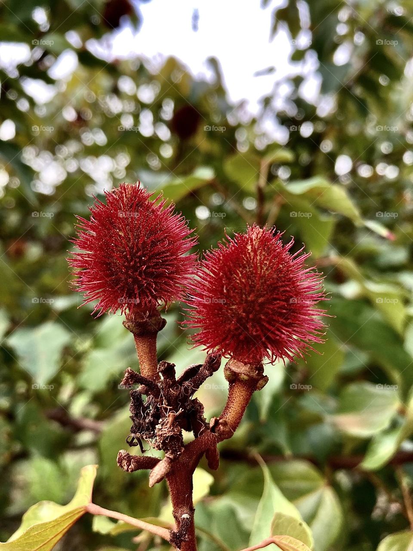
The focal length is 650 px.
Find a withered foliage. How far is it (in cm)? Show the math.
Pixel: (168, 406)
Edge pixels: (140, 448), (210, 354)
Span in pixels = √((210 − 140)² + (448 − 354)²) = 117 px
True span ≈ 3.2 cm
Distance from the camera = focal length × true span / span in pixels = 650 × 3.2 / 117 = 17.8 cm
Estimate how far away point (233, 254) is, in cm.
19.9
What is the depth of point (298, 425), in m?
0.409
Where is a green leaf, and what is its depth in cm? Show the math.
Pixel: (331, 200)
Edge pixels: (279, 182), (391, 233)
Span in pixels = √((391 − 279)² + (233 − 182)²) = 123 px
True span ≈ 6.3 cm
Distance from the camera = focal length × true span / span in pixels = 650 × 6.3 / 123 = 33.3 cm
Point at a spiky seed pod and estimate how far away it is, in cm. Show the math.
Pixel: (256, 299)
Edge pixels: (192, 284), (324, 314)
Span in pixels = √((324 − 192)² + (314 − 284)²) = 135 px
True span ≈ 4.1 cm
Distance from the camera = focal length × true span / span in pixels = 650 × 4.1 / 135 = 19.7 cm
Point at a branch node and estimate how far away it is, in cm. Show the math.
Pixel: (135, 462)
Edge pixels: (117, 460), (157, 463)
Span in pixels = √((157 − 117)² + (463 − 460)²) = 40 px
True span ≈ 1.1 cm
Distance from the camera = focal length × true span / span in pixels = 650 × 1.1 / 40 = 17.9 cm
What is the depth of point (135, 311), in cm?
19.0
